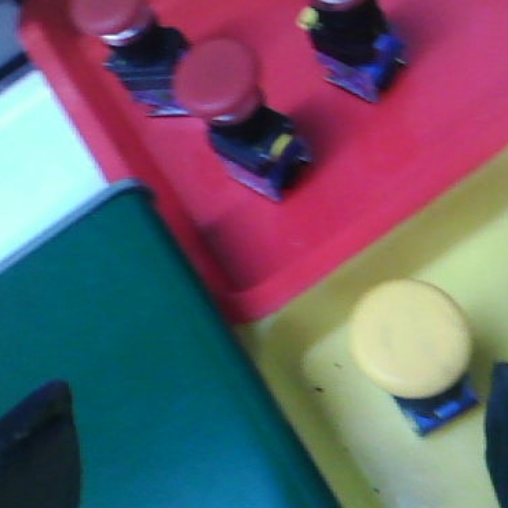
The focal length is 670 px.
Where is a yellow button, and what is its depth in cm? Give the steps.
Location: (408, 328)
Endpoints: (350, 338), (470, 338)
Span in the image = 470 - 350 = 120 px
True span ≈ 3.7 cm
Depth = focal length × true span / span in the image = 670 × 3.7 / 120 = 20.7 cm
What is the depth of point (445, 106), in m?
0.325
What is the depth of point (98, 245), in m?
0.265
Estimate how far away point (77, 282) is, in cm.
26.1
